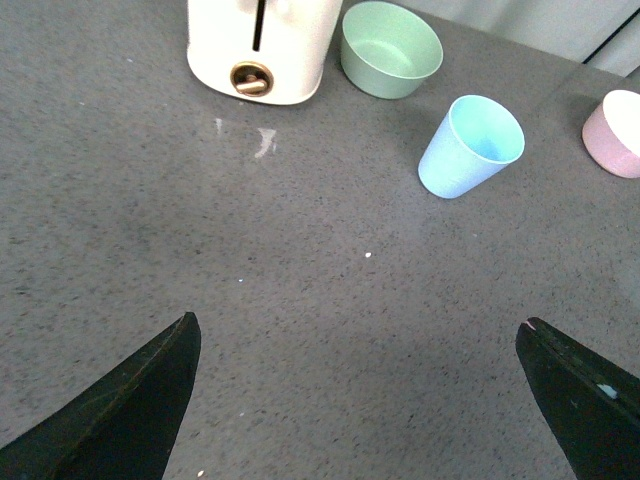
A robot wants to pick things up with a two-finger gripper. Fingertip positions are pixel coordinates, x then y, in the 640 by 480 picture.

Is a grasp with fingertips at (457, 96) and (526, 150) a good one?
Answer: No

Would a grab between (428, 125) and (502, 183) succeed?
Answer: Yes

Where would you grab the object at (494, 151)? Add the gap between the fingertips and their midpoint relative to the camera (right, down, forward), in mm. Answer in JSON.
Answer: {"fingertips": [[433, 119], [506, 177]], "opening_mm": 90, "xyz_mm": [146, -95, 386]}

